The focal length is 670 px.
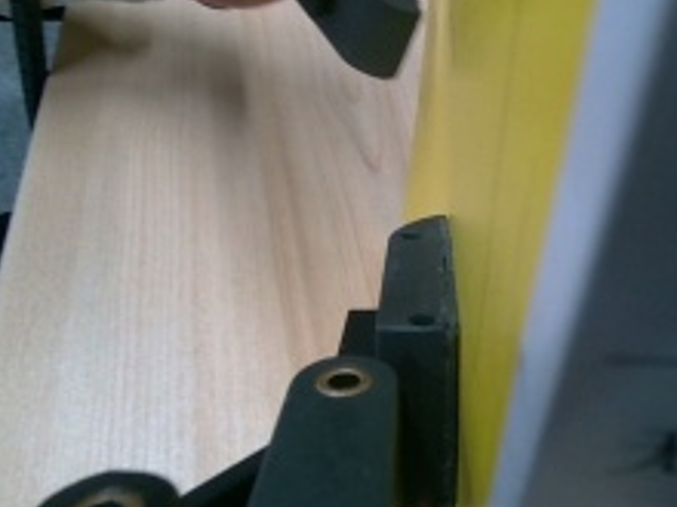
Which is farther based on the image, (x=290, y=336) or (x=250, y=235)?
(x=250, y=235)

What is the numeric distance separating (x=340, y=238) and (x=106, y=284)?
7.4cm

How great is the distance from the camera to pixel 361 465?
0.06 metres

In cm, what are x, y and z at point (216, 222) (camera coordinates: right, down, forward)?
(-4.1, -1.1, 23.9)

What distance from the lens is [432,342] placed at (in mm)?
77

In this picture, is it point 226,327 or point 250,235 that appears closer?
point 226,327

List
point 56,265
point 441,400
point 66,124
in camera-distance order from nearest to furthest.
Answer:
point 441,400
point 56,265
point 66,124

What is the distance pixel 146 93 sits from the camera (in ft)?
0.97

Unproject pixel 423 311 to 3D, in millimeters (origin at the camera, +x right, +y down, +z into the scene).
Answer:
(10, 7, 80)

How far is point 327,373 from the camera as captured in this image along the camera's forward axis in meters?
0.07

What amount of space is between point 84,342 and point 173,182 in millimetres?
73

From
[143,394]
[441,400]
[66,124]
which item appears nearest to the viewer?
[441,400]

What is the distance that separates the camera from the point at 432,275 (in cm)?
8.8

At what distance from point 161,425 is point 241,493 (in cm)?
11.9

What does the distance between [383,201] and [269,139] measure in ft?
0.19

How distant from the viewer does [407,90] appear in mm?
298

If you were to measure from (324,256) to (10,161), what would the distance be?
1233mm

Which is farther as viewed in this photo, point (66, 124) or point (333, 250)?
point (66, 124)

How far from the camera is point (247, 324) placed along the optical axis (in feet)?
0.68

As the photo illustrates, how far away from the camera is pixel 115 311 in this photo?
0.21 metres

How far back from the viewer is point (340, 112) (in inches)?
11.28

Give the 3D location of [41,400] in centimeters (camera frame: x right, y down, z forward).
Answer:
(-7.7, 3.9, 19.2)

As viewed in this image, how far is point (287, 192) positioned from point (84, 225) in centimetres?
6.8
